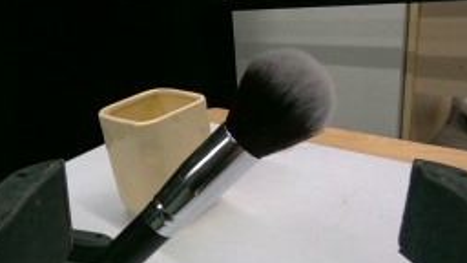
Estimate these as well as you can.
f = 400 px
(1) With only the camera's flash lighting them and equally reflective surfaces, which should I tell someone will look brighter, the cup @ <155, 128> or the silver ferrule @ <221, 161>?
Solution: The silver ferrule
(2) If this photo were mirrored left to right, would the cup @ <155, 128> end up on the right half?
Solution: Yes
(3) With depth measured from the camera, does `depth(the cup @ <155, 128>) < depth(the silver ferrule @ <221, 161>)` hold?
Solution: No
